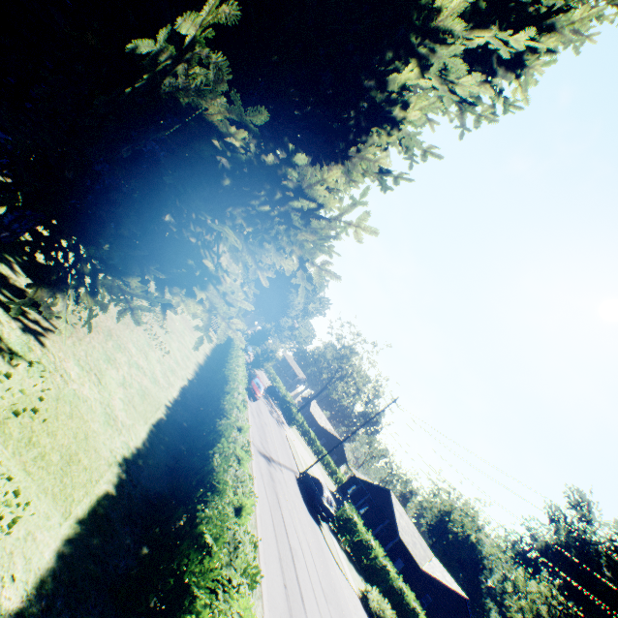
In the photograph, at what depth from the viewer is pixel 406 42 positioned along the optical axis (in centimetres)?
666

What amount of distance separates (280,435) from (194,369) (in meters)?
19.6

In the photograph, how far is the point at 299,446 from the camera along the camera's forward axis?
46368 mm

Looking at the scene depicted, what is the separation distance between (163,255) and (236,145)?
3.49m

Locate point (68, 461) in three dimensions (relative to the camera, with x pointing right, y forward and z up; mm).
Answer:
(-4110, 5280, -2603)

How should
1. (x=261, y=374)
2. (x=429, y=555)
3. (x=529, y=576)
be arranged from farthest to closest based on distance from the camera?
(x=261, y=374) → (x=529, y=576) → (x=429, y=555)

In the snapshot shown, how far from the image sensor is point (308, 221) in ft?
21.8

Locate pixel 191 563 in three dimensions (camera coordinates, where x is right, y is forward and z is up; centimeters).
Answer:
(-165, 433, -356)

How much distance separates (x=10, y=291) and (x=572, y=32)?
20438mm

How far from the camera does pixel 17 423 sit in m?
4.84

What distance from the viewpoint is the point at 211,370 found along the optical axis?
21.1 m

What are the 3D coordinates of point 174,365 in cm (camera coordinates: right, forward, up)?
(-615, 1417, -260)

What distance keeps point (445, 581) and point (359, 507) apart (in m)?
14.2

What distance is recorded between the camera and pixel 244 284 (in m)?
7.65

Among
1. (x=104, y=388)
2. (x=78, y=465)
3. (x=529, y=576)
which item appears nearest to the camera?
(x=78, y=465)

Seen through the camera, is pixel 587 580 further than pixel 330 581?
Yes

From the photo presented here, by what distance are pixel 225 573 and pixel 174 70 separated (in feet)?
25.2

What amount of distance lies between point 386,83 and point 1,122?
10.4 meters

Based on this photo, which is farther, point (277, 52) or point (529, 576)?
point (529, 576)

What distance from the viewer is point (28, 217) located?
295 inches

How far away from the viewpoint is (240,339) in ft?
29.0

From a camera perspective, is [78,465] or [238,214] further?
[238,214]

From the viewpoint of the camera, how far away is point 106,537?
5038mm
